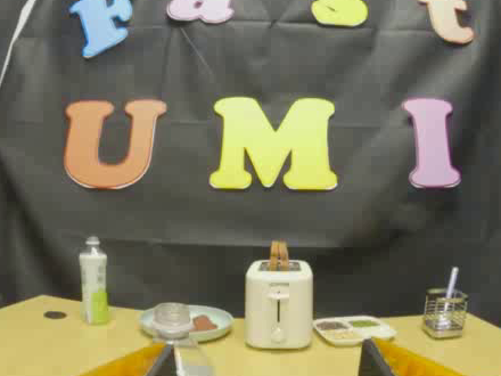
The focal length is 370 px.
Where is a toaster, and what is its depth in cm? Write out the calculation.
Pixel: (279, 287)
Opposite edges: (245, 304), (312, 304)
Apparent size = 312 - 245 = 67 px
Real size ≈ 11.8 cm
Distance = focal length * real size / apparent size = 370 * 11.8 / 67 = 65.2 cm
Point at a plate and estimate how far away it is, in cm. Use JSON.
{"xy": [213, 313], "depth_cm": 78.0}
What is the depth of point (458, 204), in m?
0.957
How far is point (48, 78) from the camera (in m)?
0.952
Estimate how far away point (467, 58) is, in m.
1.008
